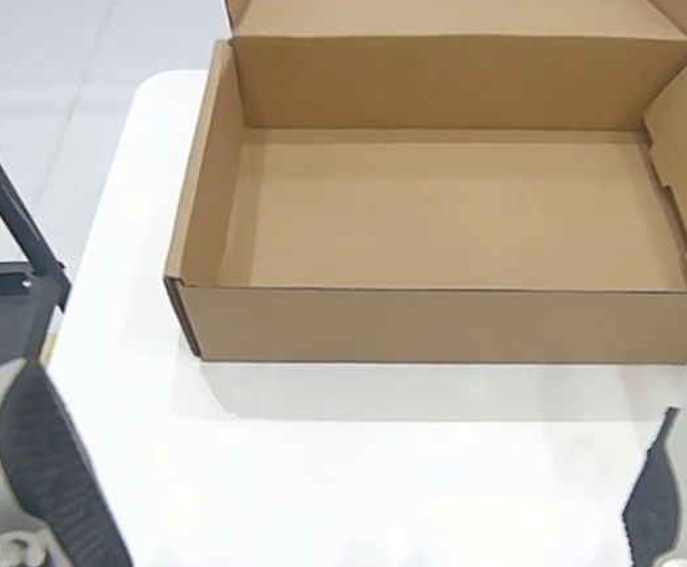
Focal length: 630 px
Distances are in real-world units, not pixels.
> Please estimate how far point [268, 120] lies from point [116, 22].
About 1184 mm.
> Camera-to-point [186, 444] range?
About 303 mm.
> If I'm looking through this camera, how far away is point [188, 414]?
About 313 mm.
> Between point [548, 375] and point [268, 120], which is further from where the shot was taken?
Point [268, 120].
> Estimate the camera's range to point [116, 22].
About 1443 mm.
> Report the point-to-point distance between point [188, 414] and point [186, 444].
About 17 mm.
